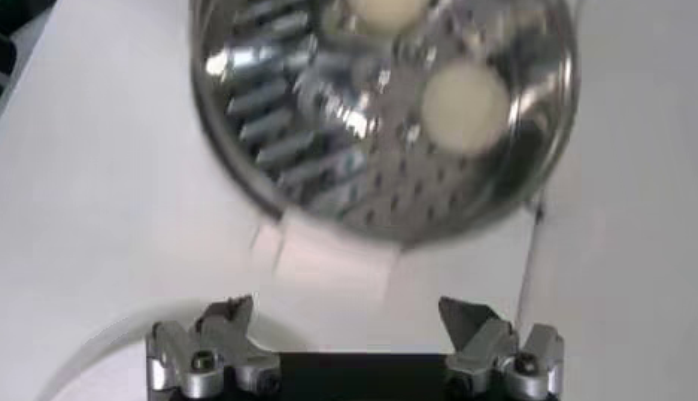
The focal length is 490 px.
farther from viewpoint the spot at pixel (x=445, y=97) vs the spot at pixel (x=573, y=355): The spot at pixel (x=573, y=355).
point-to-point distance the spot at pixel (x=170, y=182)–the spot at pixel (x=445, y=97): 11 inches.
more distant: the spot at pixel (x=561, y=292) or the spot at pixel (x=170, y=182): The spot at pixel (x=561, y=292).
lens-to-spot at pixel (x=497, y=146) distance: 16 inches.
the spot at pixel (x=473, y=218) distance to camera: 14 inches.
